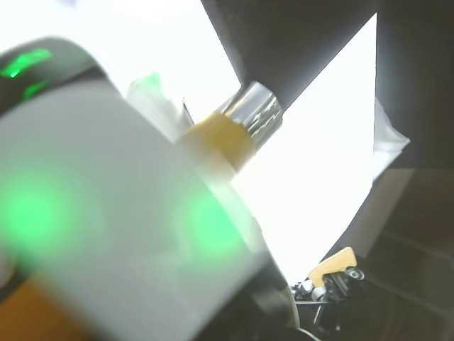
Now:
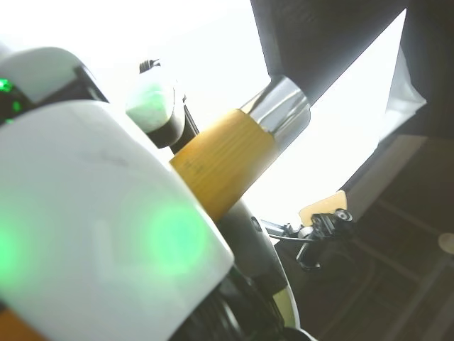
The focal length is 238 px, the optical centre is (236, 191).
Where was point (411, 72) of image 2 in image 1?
[389, 118]
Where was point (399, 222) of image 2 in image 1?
[409, 250]
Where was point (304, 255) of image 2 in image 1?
[321, 318]
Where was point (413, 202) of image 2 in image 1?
[418, 228]
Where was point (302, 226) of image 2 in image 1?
[314, 286]
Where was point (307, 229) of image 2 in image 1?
[320, 290]
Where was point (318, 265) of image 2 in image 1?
[337, 327]
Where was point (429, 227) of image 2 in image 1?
[442, 253]
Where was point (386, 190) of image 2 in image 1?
[389, 219]
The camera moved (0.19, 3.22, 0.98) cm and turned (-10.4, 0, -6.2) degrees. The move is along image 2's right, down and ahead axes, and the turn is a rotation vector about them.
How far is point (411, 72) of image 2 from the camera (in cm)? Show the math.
Same point in image 1: (389, 118)
Lens distortion: too large to triangulate
Depth by eye ~ 53.3 cm
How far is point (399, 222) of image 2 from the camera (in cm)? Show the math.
Same point in image 1: (409, 250)
Lens distortion: too large to triangulate
Depth by eye ~ 202.2 cm
